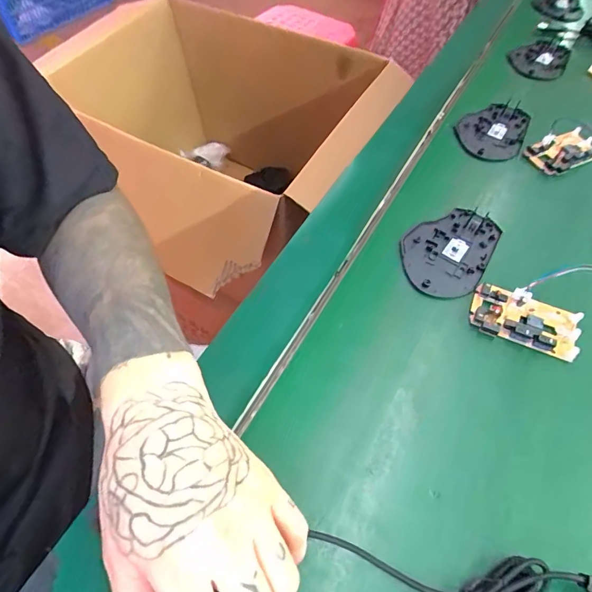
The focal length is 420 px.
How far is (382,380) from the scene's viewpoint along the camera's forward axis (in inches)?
12.32

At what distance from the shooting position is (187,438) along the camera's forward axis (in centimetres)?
21.0

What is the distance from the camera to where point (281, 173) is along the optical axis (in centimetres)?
111.3

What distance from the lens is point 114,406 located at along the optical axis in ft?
0.71

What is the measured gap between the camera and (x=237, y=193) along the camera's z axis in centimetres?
59.5

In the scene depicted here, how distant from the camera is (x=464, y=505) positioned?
26.6cm

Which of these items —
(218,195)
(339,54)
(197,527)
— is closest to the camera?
(197,527)

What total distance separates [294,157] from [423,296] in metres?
0.79

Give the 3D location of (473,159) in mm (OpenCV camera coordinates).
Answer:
(194, -150, 456)

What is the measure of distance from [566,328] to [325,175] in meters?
0.85

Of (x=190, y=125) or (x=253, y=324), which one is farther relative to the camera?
(x=190, y=125)

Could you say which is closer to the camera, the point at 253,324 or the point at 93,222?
the point at 93,222

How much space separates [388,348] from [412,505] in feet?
0.36

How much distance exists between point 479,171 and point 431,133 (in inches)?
2.96

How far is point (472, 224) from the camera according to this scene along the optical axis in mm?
391

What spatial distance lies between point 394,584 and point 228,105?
104.3cm

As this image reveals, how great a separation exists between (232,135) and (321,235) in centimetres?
83.6

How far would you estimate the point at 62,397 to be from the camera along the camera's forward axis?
1.283 ft

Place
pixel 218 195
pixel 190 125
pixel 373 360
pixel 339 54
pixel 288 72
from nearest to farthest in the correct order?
pixel 373 360, pixel 218 195, pixel 339 54, pixel 288 72, pixel 190 125

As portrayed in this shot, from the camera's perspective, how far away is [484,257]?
36.9 cm

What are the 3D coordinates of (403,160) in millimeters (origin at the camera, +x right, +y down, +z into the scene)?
(112, -142, 436)

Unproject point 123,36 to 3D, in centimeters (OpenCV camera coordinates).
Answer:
(-44.6, -67.1, 107.4)

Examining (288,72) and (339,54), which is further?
(288,72)
